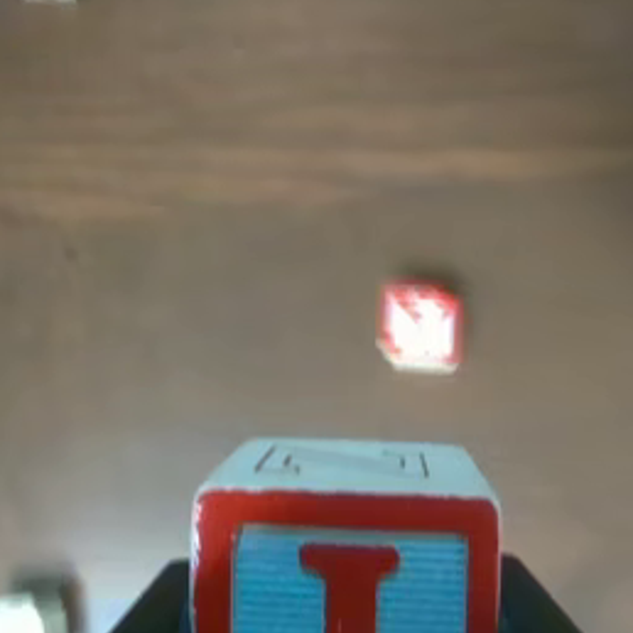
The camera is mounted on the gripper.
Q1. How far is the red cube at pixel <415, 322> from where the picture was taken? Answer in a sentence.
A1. The depth of the red cube at pixel <415, 322> is 362 mm.

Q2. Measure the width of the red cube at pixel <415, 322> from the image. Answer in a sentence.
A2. From the image, the width of the red cube at pixel <415, 322> is estimated at 37 mm.

